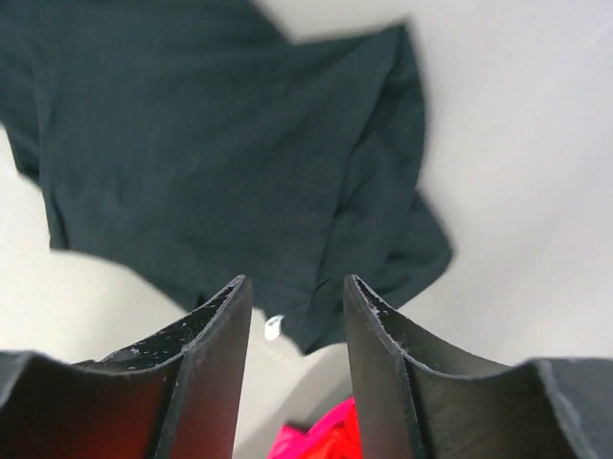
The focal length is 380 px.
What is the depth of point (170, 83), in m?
0.26
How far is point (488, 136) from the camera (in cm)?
26.9
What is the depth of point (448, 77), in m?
0.26
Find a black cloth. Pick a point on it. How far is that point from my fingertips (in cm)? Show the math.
Where the fingertips would meet: at (297, 283), depth: about 14.9 cm
Black cloth: at (201, 150), depth: about 26.7 cm
Ahead = object depth - fingertip depth = 26.7 - 14.9 = 11.8 cm
Right of the fingertips: about -7.1 cm
Down from the fingertips: about -7.9 cm
Total distance = sqrt(ahead^2 + right^2 + down^2) = sqrt(11.8^2 + (-7.1)^2 + (-7.9)^2) = 15.9 cm
